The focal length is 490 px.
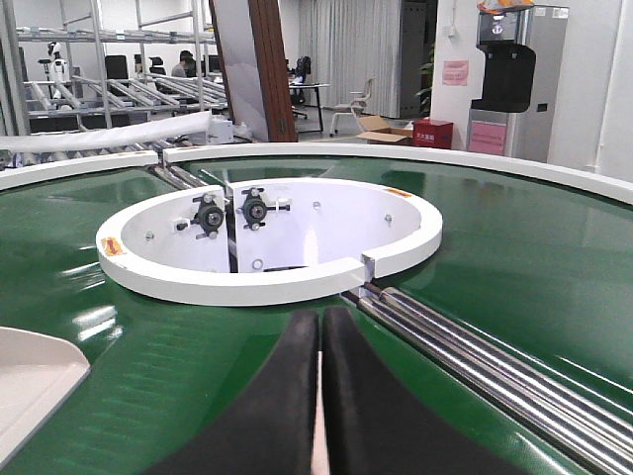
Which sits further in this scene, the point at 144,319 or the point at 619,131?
the point at 619,131

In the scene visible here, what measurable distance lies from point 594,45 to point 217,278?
11.279 feet

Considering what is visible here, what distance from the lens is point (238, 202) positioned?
1.17 meters

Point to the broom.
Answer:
(318, 435)

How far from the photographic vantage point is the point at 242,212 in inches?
46.55

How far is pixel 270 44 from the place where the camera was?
204.4 cm

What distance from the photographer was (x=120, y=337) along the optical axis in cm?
60.9

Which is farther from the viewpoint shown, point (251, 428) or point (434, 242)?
point (434, 242)

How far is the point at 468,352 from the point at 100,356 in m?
0.43

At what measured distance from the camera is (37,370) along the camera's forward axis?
538 mm

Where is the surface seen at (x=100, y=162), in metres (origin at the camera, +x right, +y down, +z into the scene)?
(-0.645, -0.175, 1.461)

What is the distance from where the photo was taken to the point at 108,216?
1.06 metres

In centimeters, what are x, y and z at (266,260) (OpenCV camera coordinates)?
(-12.9, 10.1, 124.8)

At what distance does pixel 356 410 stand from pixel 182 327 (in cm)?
59.2

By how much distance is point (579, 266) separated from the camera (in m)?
0.81

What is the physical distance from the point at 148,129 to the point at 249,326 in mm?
1583

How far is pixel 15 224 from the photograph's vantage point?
1021 mm

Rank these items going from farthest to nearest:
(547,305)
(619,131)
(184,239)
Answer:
(619,131)
(184,239)
(547,305)
